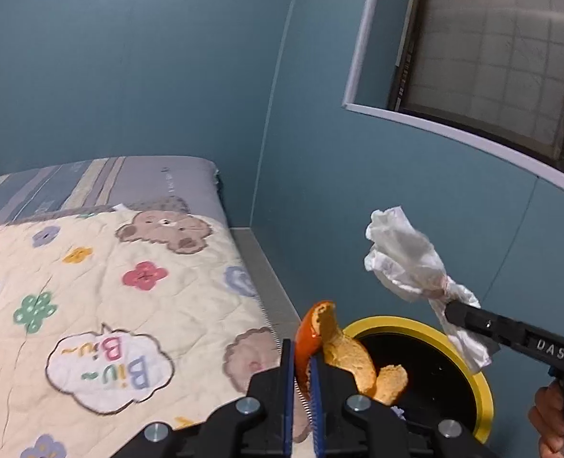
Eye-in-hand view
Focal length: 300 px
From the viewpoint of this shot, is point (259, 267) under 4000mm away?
Yes.
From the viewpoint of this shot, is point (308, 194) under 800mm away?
No.
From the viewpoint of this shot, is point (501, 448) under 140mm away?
No.
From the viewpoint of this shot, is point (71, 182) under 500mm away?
No.
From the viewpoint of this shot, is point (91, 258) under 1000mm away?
Yes.
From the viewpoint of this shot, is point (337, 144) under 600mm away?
No.
